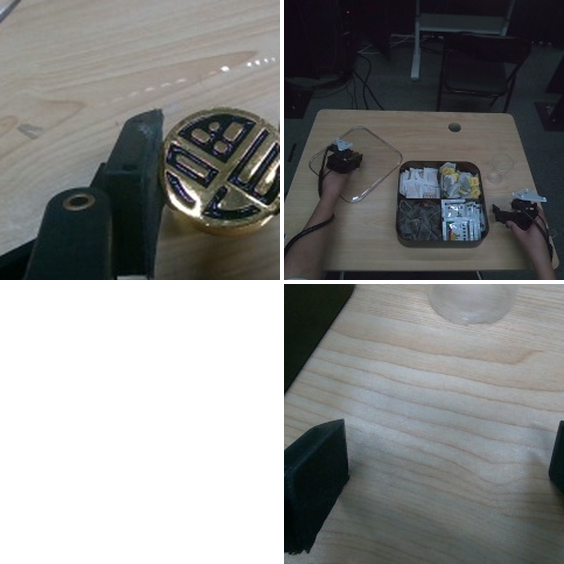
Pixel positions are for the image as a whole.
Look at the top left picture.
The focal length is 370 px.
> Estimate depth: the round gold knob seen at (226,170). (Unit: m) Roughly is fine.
0.07 m.
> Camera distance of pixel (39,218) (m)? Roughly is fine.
0.12 m.
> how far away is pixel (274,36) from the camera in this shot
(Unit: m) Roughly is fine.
0.15 m.
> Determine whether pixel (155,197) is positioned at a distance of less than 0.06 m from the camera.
No.
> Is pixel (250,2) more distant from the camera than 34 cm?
No.
